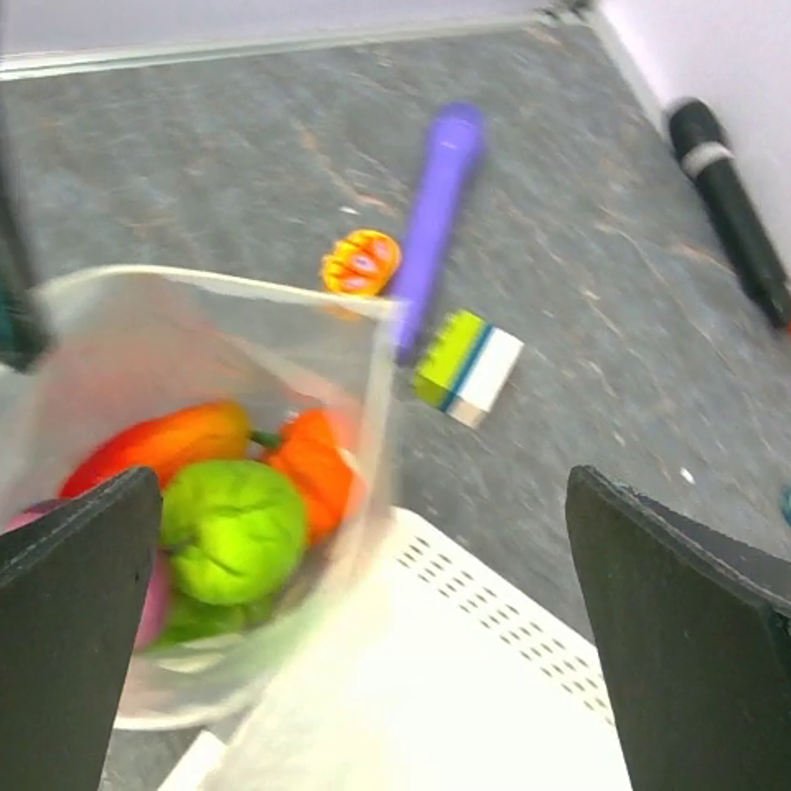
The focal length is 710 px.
What move, in mm along the camera axes (x right, y down, z forward), would bring the gripper's fingertips exactly to the food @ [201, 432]?
=> [-83, 1, 209]
